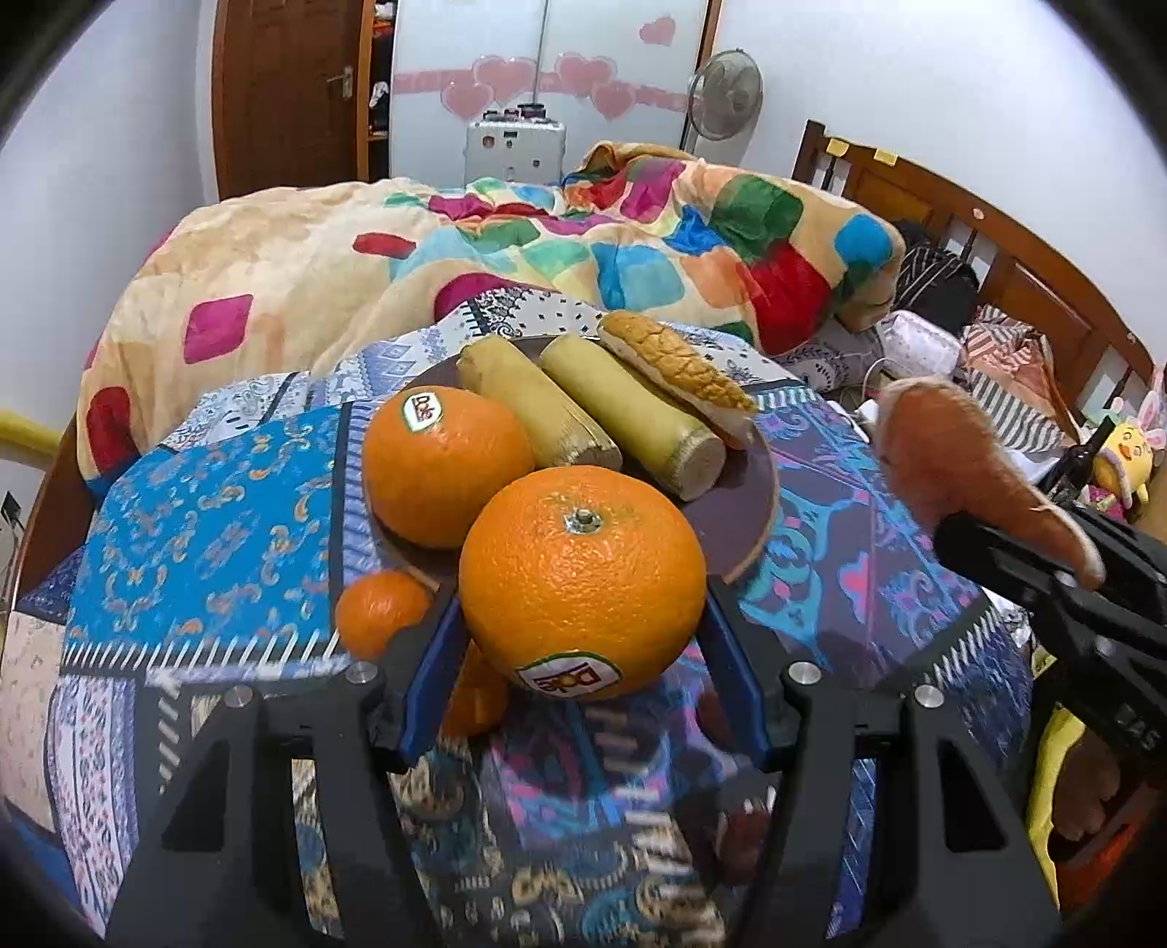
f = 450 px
To reach the pomelo wedge, which way would the blue patterned cloth at (x=219, y=511) need to slide across the image, right or left?
right
If the robot picked up the dark round plate at (x=737, y=504) and set it down at the large orange at (x=582, y=580), would the object move farther from the camera or closer to the camera?
closer
Hey, can you tell me if the pomelo wedge is wider than 0.01 m?
yes
What horizontal direction, left or right, takes the blue patterned cloth at (x=219, y=511) to the large orange at (x=582, y=580) in this picture?
right
Is the blue patterned cloth at (x=219, y=511) to the right of the dark round plate at (x=737, y=504) or to the left of it, in the image?
left
